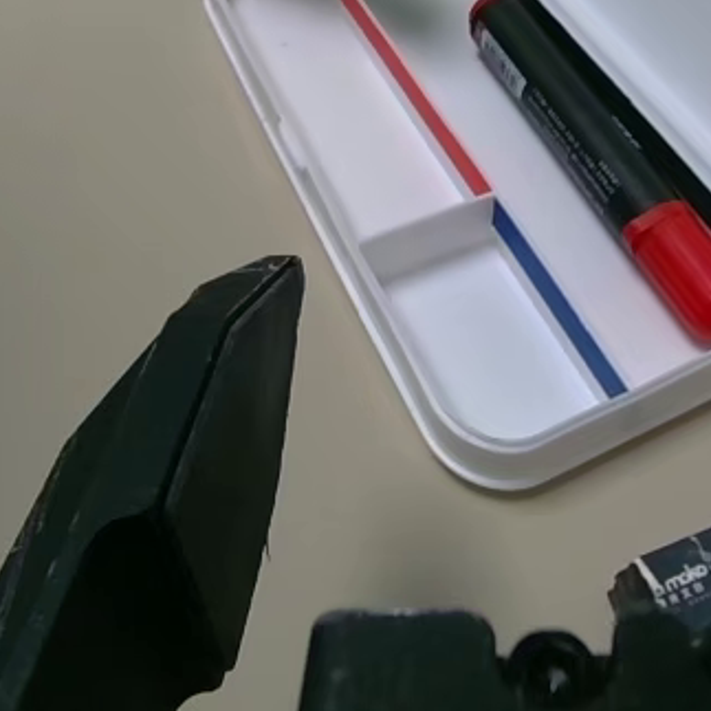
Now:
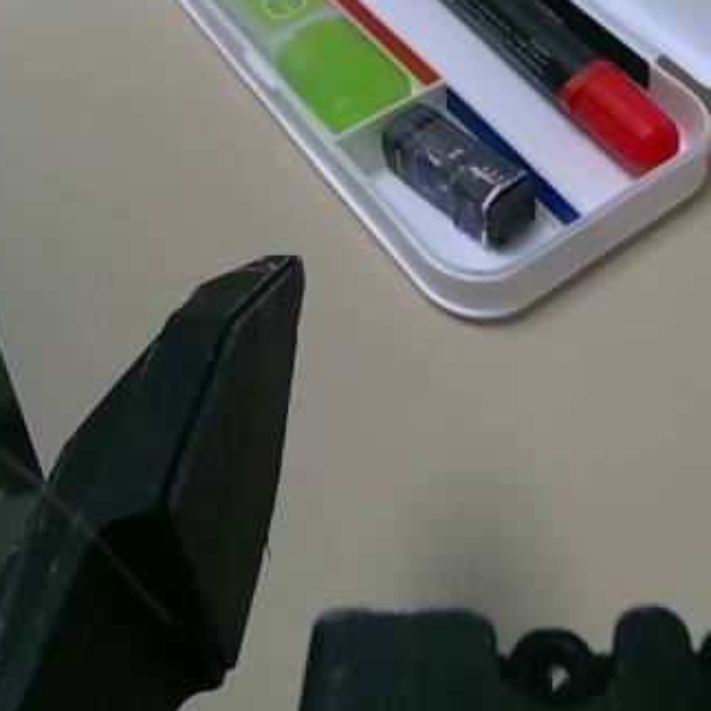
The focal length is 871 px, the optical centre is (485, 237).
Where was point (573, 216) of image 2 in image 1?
[616, 385]
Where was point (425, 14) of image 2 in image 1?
[488, 109]
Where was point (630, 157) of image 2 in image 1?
[694, 321]
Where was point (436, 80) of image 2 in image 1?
[486, 191]
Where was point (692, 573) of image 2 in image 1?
out of view
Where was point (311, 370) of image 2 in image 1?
[278, 520]
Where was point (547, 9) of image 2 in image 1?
[623, 129]
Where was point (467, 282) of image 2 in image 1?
[479, 448]
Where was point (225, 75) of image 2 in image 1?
[256, 141]
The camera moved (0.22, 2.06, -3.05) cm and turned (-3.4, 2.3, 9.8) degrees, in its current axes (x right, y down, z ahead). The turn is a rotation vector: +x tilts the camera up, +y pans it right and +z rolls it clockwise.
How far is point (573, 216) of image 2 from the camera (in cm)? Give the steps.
In image 1: (616, 385)
Lens distortion: small
Without the rotation = (616, 385) rotated by (3.4, -2.3, -9.8) degrees = (598, 311)
Parallax in y = 311 − 216 = 95 px
Pixels from centre = 311 − 237 = 74 px
Depth = (focal length × move down − pixels from centre × move ahead) / parallax = (871 × 2.06 − 74 × (-3.05)) / 95 = (1794.26 − (-225.7)) / 95 = 2019.96 / 95 = 21.3 cm
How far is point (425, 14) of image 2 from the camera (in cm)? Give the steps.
In image 1: (488, 109)
Lens distortion: small
Without the rotation = (488, 109) rotated by (3.4, -2.3, -9.8) degrees = (426, 60)
Parallax in y = 60 − 14 = 46 px
Pixels from centre = 60 − 237 = -177 px
Depth = (focal length × move down − pixels from centre × move ahead) / parallax = (871 × 2.06 − (-177) × (-3.05)) / 46 = (1794.26 − 539.85) / 46 = 1254.41 / 46 = 27.3 cm
